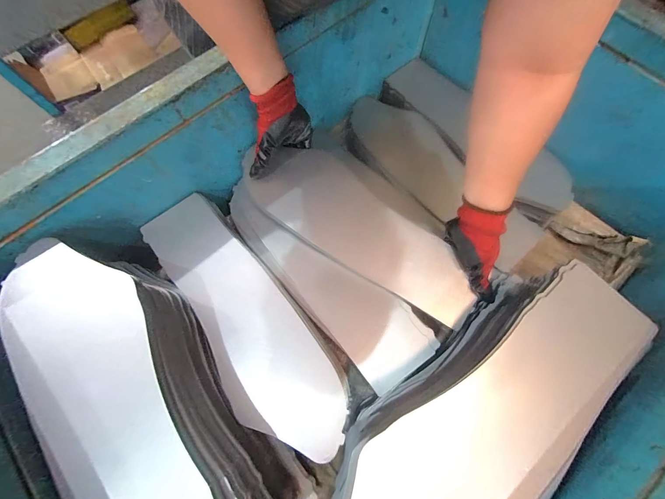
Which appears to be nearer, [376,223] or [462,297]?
[462,297]

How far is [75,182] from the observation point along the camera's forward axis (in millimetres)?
374

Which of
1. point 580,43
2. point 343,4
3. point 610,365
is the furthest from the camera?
point 343,4

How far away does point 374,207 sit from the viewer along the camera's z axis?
0.52 m

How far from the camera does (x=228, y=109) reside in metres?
0.44

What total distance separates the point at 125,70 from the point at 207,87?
1.47 meters

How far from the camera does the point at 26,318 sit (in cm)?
35.1

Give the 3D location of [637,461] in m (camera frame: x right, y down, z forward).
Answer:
(0.302, 0.210, 0.297)

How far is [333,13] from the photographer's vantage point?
45.2cm

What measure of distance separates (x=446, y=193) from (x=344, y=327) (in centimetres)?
32.4

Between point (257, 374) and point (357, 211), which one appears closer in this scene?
point (257, 374)

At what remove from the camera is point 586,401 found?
33.2 cm

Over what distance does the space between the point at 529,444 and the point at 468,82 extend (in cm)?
70.7

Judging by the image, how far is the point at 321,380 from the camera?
1.372ft

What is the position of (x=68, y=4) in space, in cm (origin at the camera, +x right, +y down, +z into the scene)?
(-93.7, -87.0, 106.4)

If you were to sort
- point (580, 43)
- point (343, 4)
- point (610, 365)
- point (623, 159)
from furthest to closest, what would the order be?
point (623, 159) → point (343, 4) → point (610, 365) → point (580, 43)

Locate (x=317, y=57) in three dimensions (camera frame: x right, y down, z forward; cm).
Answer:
(-2.4, -31.3, 48.7)

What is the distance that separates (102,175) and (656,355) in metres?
0.75

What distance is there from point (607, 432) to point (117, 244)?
0.71m

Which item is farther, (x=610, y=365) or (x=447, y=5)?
(x=447, y=5)

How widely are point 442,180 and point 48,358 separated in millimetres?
648

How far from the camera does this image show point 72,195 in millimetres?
384

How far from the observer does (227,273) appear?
1.569ft
